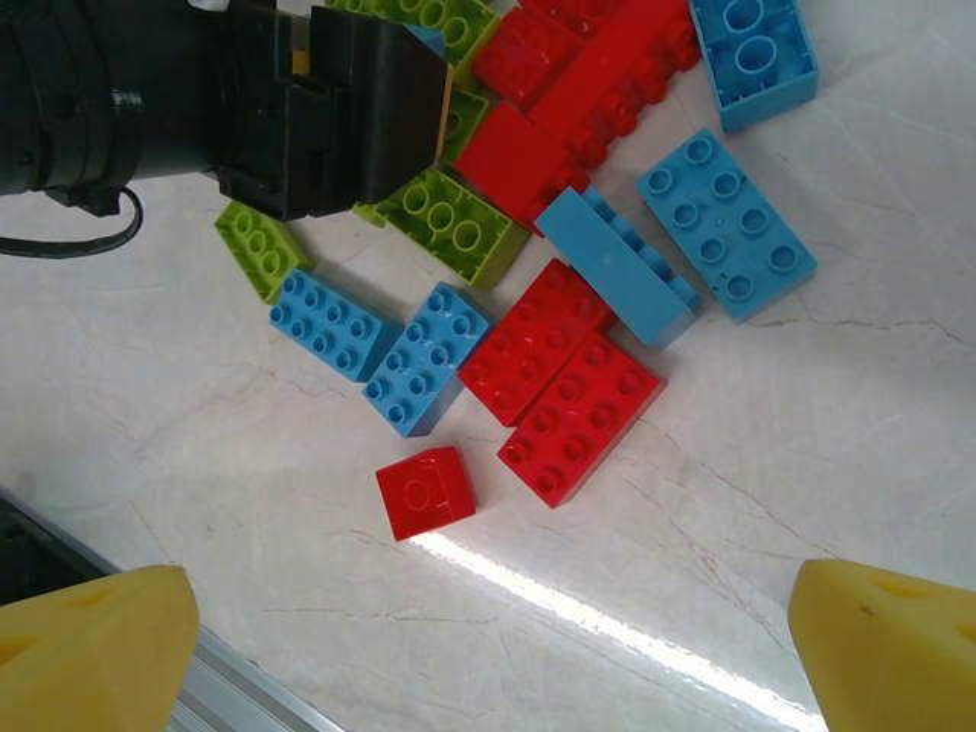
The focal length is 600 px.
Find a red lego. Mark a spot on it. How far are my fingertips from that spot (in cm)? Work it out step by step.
Where the fingertips would meet: pixel (490, 594), depth ≈ 9.3 cm
Red lego: pixel (601, 392), depth ≈ 22.3 cm
Forward = object depth − fingertip depth = 22.3 − 9.3 = 13.0 cm
Right of the fingertips ≈ 4.3 cm
Down from the fingertips ≈ -2.6 cm
Straight-line distance = √(forward² + right² + down²) = √(13.0² + 4.3² + (-2.6)²) = 13.9 cm
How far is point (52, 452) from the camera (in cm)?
41.1
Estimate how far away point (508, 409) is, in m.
0.238
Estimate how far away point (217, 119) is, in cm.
18.3
